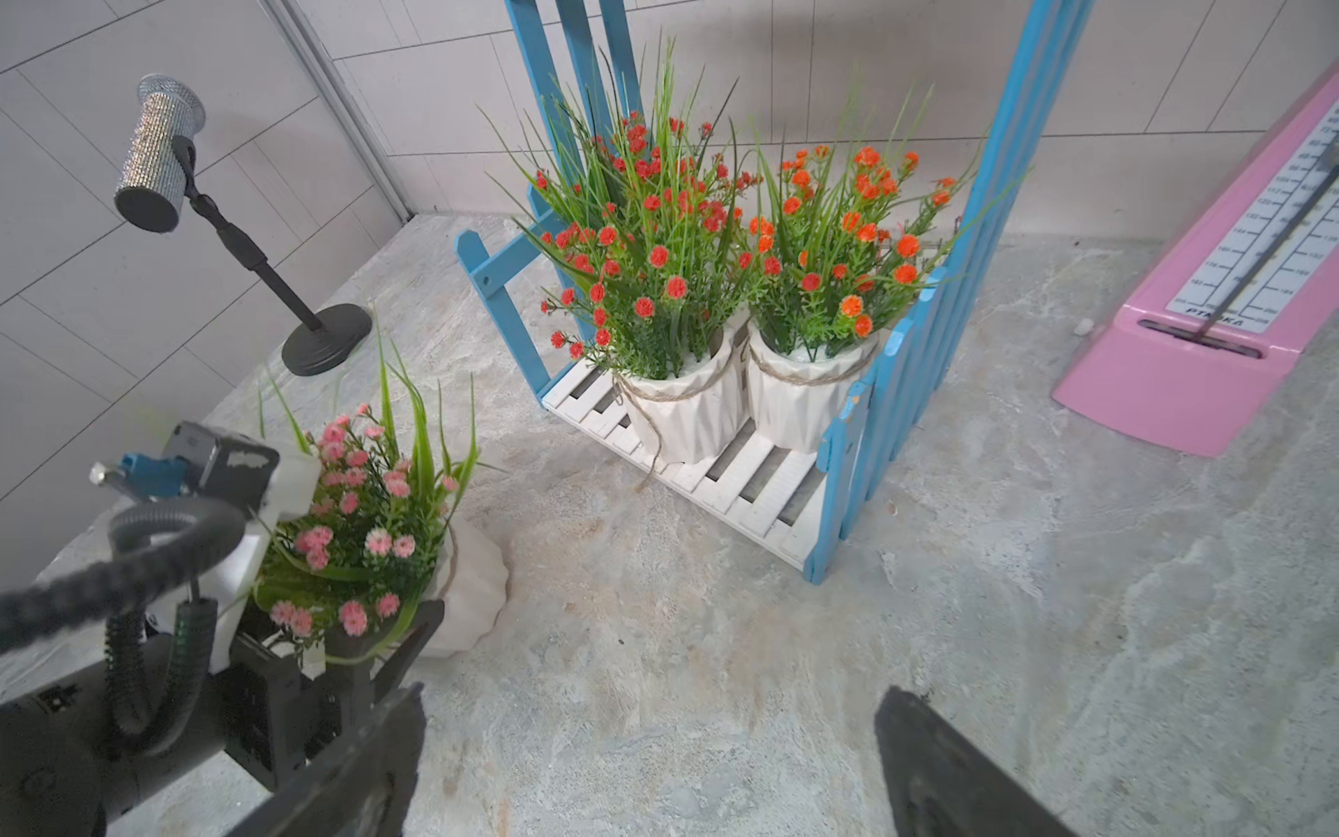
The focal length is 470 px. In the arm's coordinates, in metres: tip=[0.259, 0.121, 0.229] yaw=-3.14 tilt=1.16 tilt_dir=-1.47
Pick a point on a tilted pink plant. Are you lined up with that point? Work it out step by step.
Tilted pink plant: at (363, 520)
Where the gripper would land if it went straight down: (738, 798)
Error right in the picture ≈ -0.198 m
Error up in the picture ≈ 0.116 m
Picture right, in the arm's axes = (cos(yaw), sin(yaw)) = (cos(-3.14), sin(-3.14)) = (-1.000, -0.002)
Picture up, in the arm's axes = (-sin(yaw), cos(yaw)) = (0.002, -1.000)
Move = error right · picture right + error up · picture up = -0.198 · (-1.000, -0.002) + 0.116 · (0.002, -1.000) = (0.198, -0.116) m
New position = tip + move = (0.259, 0.121) + (0.198, -0.116) = (0.457, 0.005) m
Length of the move = √(0.198² + (-0.116)²) = 0.229 m
Lined up (within 0.02 m)? 0.229 ≥ 0.02, so no
